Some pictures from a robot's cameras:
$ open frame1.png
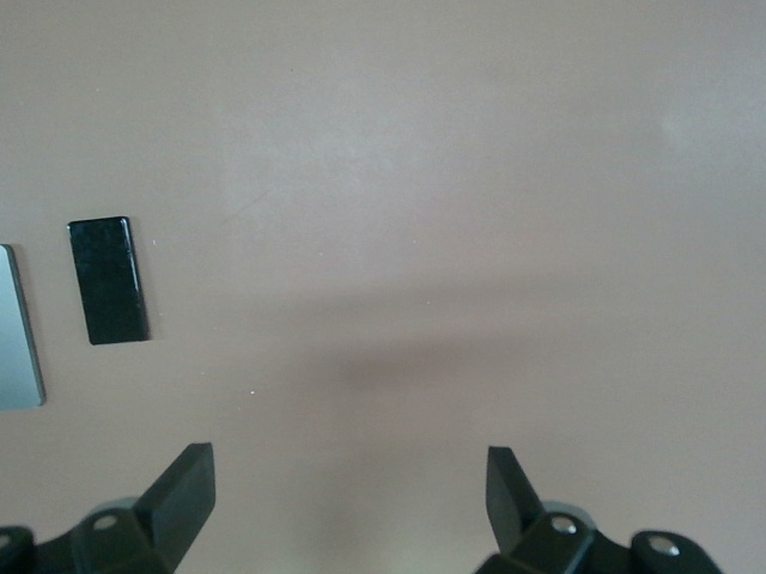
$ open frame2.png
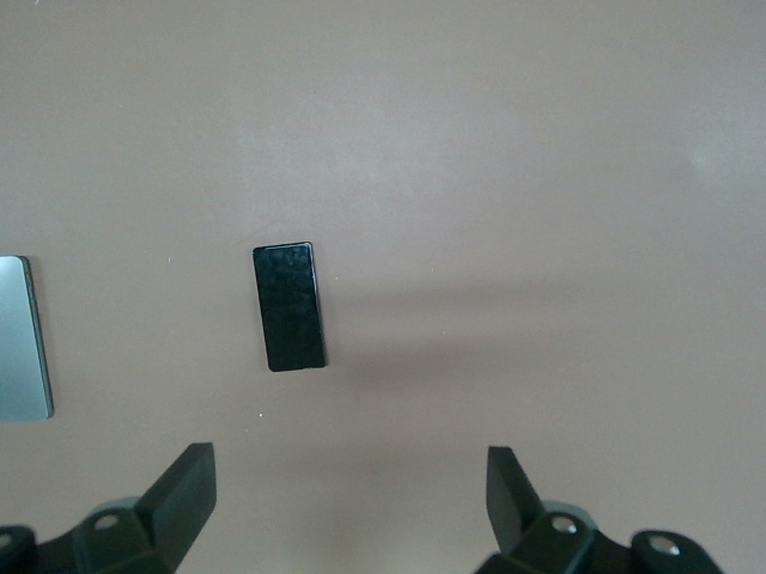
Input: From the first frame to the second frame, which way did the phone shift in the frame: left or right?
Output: right
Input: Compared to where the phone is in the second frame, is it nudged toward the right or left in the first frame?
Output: left
